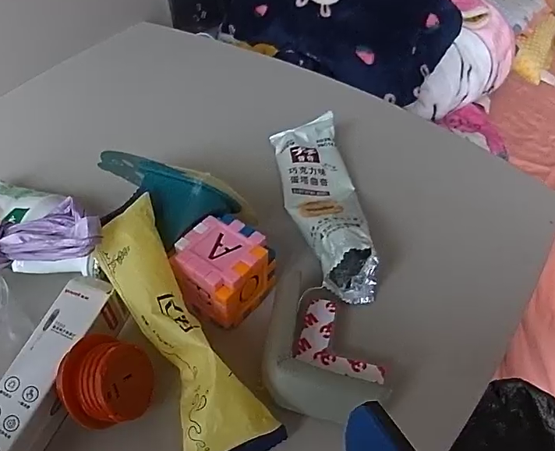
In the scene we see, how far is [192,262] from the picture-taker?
0.230 meters

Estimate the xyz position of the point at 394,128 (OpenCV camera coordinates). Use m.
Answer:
(0.097, -0.078, 0.374)

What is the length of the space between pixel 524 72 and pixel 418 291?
1036 millimetres

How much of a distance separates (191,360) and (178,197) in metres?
0.091

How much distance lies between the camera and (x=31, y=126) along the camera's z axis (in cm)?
38.5

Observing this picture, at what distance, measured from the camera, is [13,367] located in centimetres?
19.4

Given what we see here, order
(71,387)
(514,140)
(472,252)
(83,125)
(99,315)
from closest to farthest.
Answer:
(71,387), (99,315), (472,252), (83,125), (514,140)

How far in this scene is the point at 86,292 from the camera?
0.228 m

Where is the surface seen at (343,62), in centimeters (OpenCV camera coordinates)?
(8.2, -18.2, 52.1)

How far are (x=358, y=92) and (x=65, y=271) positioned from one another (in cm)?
29.0

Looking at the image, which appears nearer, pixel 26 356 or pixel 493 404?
pixel 26 356

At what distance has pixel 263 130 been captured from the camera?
36.9 cm

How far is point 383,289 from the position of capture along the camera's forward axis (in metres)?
0.269

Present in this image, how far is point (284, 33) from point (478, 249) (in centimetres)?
37.0

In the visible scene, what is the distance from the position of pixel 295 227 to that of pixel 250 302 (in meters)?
0.068

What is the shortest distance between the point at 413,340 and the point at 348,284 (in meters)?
0.047

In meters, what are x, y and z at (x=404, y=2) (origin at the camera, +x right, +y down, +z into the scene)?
(0.159, -0.252, 0.497)

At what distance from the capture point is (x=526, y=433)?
12.59 inches

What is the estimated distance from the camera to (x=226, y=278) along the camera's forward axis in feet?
0.732

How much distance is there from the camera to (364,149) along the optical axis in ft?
1.159

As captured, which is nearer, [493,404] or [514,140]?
[493,404]

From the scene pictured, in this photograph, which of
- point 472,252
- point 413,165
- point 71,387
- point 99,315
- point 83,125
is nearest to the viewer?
point 71,387
